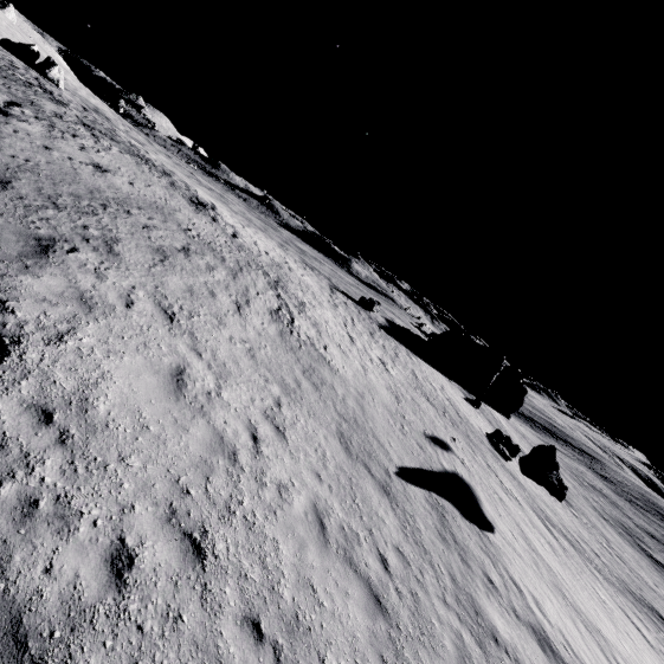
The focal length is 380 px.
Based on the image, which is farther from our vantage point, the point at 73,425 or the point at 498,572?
the point at 498,572

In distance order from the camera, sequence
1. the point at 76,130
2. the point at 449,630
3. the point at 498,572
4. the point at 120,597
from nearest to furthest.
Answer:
the point at 120,597 → the point at 449,630 → the point at 498,572 → the point at 76,130

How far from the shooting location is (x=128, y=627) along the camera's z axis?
14.2ft

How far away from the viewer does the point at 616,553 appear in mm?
36208

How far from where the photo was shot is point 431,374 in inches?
1469

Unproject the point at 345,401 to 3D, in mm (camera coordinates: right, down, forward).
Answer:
(516, 2653, 14588)

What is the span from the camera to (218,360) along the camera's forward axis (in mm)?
10021

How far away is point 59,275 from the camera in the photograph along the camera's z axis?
310 inches

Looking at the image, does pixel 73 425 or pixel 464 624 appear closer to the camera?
pixel 73 425

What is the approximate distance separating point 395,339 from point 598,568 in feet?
74.0

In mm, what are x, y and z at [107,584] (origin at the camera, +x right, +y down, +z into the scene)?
(-2577, 2889, 4511)

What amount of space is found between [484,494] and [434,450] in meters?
3.56

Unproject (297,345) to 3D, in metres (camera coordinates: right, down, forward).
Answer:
(-1.38, 0.51, 15.49)

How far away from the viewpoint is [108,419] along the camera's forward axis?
6.19 m

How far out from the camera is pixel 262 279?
18591mm

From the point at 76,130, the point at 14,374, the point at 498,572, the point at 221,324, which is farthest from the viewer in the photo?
the point at 76,130

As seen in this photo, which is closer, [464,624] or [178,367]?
[178,367]

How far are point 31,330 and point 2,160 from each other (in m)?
6.79

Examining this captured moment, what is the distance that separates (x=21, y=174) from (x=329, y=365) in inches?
465

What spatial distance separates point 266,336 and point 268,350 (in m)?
0.95

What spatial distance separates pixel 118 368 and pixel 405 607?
7.42 m

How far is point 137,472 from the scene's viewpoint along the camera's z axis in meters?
5.85

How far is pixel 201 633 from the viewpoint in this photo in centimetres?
479
